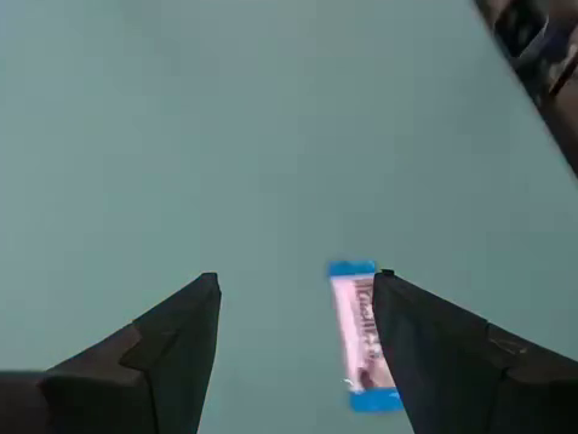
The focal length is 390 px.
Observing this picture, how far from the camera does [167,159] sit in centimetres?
31.6

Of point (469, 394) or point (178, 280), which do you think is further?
point (178, 280)

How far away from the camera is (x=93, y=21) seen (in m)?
0.37

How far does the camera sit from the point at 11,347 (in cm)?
26.6

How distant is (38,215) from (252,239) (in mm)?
176

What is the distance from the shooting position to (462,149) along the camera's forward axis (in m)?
0.32

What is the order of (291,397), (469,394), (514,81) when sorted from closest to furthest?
(469,394)
(291,397)
(514,81)

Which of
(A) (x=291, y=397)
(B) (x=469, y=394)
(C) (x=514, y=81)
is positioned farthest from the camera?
(C) (x=514, y=81)

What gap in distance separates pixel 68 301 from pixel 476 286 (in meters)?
0.29

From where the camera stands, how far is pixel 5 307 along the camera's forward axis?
10.86 inches

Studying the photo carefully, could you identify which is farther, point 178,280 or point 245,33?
point 245,33

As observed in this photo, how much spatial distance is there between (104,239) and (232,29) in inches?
8.77

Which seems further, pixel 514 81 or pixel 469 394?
pixel 514 81

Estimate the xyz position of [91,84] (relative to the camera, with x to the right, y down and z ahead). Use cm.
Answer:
(-18.0, -12.1, 34.4)

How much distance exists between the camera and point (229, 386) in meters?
0.26

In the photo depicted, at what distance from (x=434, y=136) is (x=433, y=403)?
0.903ft

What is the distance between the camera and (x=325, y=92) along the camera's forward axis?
1.101ft

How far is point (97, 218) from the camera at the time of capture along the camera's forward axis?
0.30m

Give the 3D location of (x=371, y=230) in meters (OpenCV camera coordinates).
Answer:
(0.060, 0.010, 0.293)

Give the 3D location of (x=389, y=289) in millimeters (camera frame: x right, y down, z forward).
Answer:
(24, 17, 95)

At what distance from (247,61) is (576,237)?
291mm

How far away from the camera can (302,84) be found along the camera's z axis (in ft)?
1.11

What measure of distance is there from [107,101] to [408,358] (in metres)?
0.34
